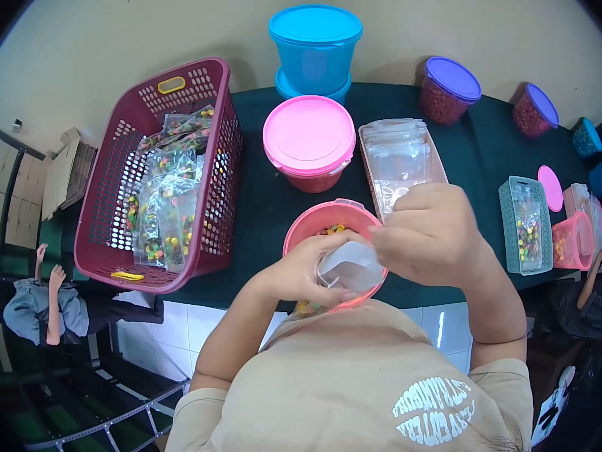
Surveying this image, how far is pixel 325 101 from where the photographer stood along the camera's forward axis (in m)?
0.48

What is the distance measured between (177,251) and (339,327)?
43.3cm

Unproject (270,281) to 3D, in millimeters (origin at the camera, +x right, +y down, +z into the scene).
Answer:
(-35, 64, 263)

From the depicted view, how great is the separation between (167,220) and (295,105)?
0.44m

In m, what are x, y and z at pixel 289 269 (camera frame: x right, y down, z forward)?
(-0.013, 0.049, 0.258)

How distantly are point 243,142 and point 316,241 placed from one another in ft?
1.85

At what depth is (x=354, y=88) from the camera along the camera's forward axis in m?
0.72

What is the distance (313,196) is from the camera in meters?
0.71

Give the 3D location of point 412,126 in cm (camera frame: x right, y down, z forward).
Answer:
(32.9, -29.6, 58.0)

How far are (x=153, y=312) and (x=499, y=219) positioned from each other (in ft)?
6.99

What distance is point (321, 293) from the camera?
23.1 centimetres

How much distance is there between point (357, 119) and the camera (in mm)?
717

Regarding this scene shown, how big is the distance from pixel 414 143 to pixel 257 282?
594mm

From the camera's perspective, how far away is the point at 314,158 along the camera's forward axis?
0.48 m

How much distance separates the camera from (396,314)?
0.41 metres

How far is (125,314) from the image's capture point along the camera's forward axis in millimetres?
1270

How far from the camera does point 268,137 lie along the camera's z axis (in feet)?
1.62
